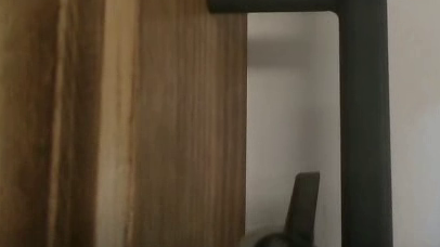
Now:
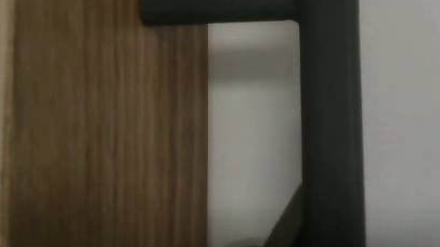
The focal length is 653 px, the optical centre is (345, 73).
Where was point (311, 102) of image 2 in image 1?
moved
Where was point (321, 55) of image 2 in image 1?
moved
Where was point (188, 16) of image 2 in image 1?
moved
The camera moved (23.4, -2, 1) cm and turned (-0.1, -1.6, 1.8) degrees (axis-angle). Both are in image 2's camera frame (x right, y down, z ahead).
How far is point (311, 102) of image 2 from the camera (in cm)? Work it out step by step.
Match in image 1: it moved, so can't triangulate
Depth by eye ≈ 13.8 cm
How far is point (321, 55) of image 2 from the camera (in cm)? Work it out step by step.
Match in image 1: it moved, so can't triangulate
Depth by eye ≈ 14.0 cm
